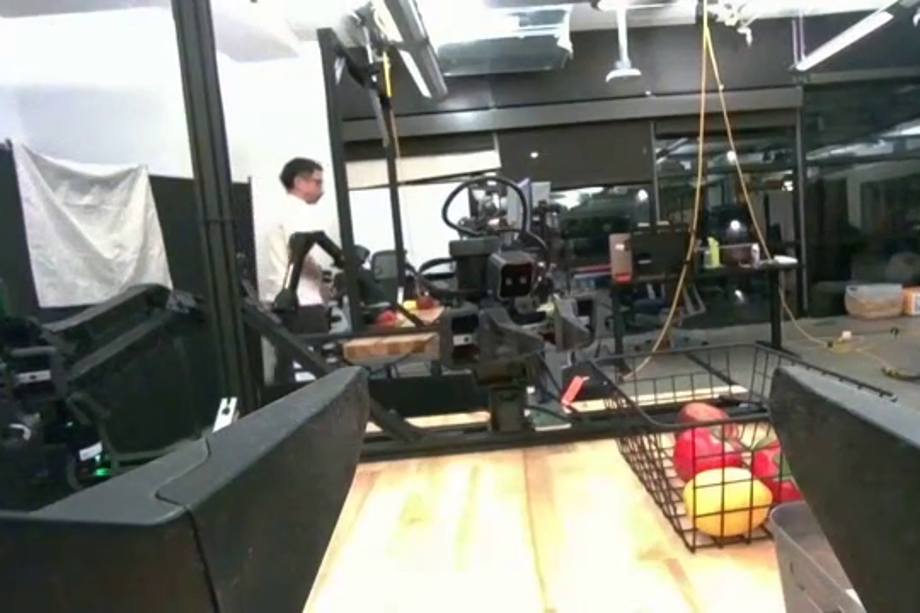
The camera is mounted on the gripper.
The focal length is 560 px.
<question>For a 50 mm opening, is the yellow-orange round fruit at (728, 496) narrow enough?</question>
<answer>no</answer>
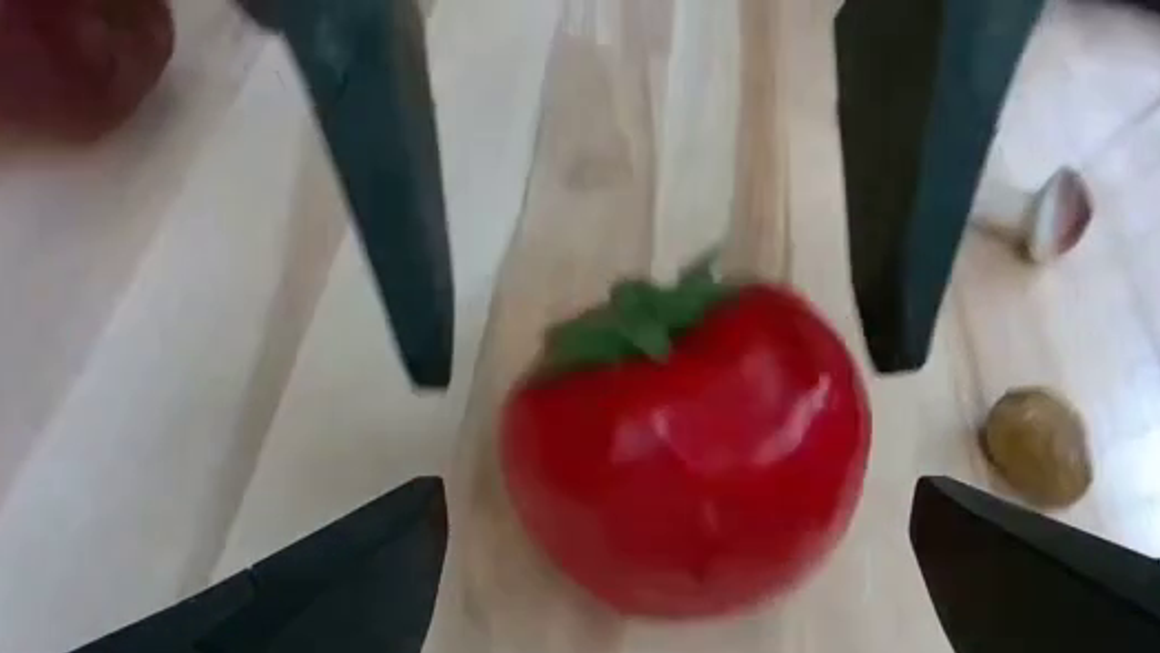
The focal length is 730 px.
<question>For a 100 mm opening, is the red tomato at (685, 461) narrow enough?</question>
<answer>yes</answer>
